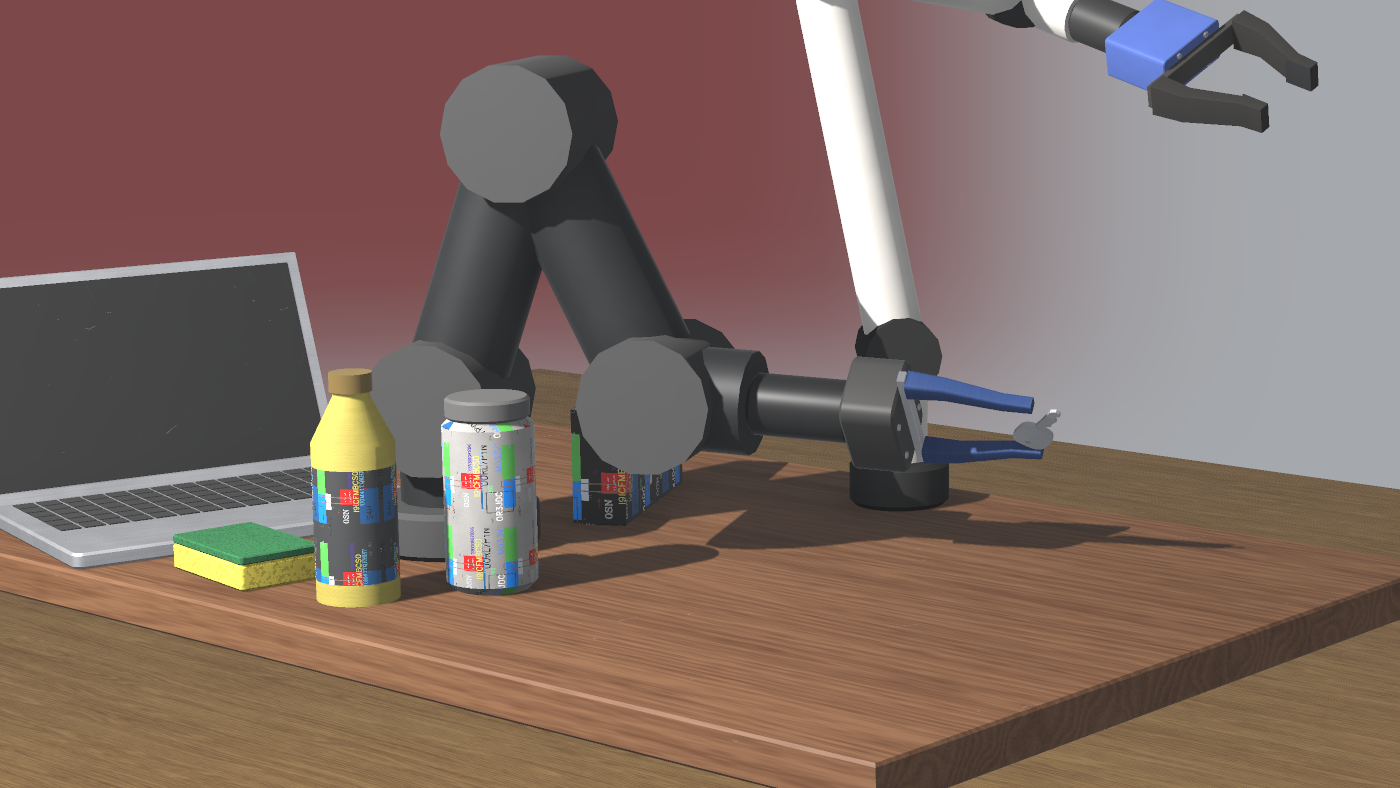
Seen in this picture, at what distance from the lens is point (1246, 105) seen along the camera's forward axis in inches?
92.45

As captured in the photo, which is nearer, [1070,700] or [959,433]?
[1070,700]

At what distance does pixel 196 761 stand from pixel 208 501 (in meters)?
2.637

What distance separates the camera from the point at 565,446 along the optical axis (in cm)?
265.0

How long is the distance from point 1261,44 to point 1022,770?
8.335 feet

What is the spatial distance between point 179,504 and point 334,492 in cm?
33.8

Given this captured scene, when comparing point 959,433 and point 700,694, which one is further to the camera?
point 959,433

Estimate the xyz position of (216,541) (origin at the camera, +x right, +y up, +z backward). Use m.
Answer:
(-0.346, -0.106, -2.185)

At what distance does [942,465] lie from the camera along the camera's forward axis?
237.1 centimetres

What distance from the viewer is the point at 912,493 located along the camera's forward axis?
7.725ft

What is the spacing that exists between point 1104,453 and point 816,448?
0.699 meters

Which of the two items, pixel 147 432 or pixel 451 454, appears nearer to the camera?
pixel 451 454

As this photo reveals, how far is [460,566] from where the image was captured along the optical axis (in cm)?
211.3

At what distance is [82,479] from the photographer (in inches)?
95.44

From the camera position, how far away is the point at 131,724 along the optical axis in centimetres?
516.2

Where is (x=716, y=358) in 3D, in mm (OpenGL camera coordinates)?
(12, 26, -2193)

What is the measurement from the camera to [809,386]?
2.177 metres
